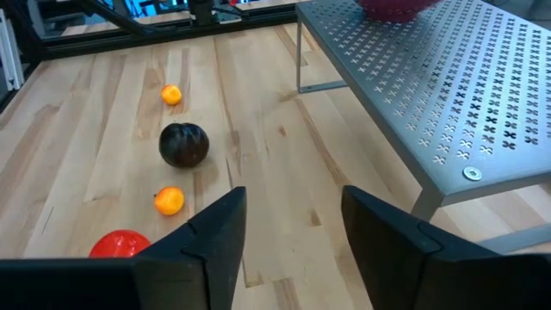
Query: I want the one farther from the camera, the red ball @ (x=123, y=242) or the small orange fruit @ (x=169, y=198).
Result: The small orange fruit
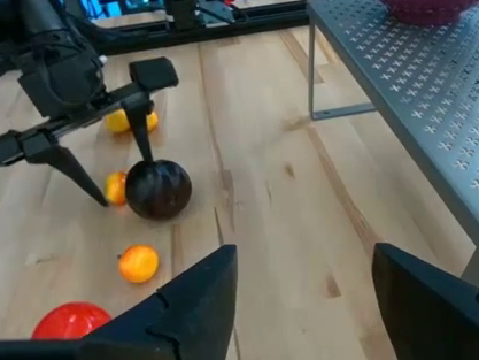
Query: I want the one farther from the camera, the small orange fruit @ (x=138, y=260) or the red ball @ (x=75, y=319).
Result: The small orange fruit
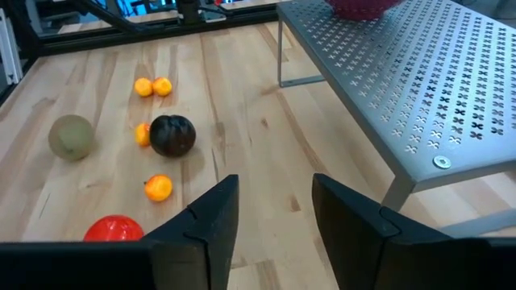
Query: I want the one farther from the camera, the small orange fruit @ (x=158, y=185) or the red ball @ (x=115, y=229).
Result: The small orange fruit
